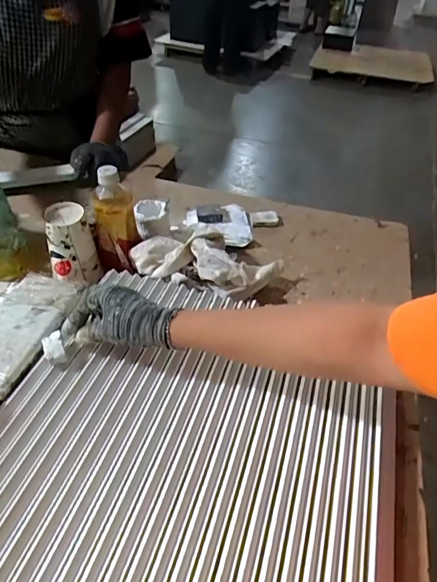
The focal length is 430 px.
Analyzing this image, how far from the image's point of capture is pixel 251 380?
53.1cm

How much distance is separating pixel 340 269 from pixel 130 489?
0.50 m

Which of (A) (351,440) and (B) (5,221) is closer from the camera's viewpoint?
(A) (351,440)

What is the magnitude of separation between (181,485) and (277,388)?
6.48 inches

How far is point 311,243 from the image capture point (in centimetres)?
84.9

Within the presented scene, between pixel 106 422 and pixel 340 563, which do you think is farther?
pixel 106 422

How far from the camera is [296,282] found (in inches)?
29.73

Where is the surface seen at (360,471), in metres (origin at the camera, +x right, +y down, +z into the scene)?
(0.165, 0.210, 0.504)

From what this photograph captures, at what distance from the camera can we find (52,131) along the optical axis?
1.06m

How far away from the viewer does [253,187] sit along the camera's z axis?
8.423ft

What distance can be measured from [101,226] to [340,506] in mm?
516

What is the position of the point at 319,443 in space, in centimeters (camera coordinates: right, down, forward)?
(12.1, 18.1, 51.7)

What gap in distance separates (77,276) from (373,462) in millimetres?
516

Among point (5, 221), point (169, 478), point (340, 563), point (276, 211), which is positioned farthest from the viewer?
point (276, 211)

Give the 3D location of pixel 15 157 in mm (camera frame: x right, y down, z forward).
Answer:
(-490, -322, 1048)

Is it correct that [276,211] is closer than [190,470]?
No

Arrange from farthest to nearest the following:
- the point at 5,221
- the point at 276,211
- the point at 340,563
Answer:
1. the point at 276,211
2. the point at 5,221
3. the point at 340,563

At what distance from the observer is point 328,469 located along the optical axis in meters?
0.51

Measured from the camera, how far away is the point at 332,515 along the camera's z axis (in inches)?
19.47

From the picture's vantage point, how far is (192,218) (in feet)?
2.88

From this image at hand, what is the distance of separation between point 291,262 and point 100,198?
0.36 m

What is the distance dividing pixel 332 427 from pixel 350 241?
43.5 cm

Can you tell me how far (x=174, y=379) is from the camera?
55.0cm
